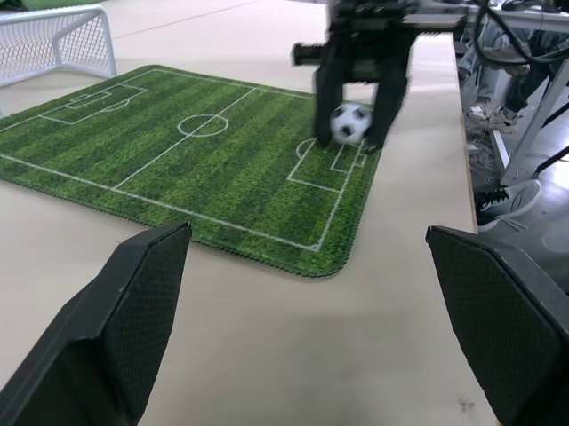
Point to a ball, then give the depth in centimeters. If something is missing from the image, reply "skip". (351, 123), 21 centimeters
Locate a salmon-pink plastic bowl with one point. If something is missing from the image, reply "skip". skip
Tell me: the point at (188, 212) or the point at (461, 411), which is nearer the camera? Looks like the point at (461, 411).
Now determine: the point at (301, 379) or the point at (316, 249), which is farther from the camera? The point at (316, 249) is farther.
